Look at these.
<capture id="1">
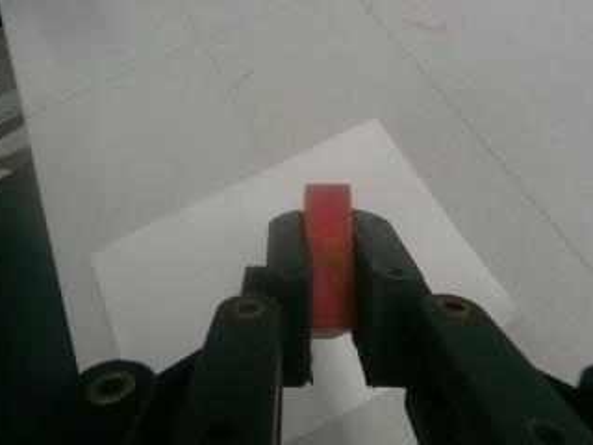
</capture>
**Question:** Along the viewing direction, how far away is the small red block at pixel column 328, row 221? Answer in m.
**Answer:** 0.095

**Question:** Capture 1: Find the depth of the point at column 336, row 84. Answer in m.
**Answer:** 0.206

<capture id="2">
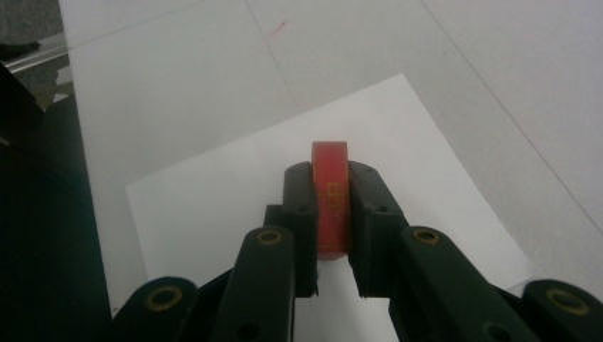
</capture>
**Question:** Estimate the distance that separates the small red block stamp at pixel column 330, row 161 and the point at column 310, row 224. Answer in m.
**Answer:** 0.026

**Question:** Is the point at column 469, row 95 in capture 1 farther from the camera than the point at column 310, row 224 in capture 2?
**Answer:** yes

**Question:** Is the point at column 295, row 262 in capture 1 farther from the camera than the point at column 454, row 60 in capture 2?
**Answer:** no

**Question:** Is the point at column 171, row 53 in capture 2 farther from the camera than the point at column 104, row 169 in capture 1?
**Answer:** no

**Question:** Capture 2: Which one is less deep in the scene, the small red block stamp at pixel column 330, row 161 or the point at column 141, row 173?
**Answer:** small red block stamp at pixel column 330, row 161

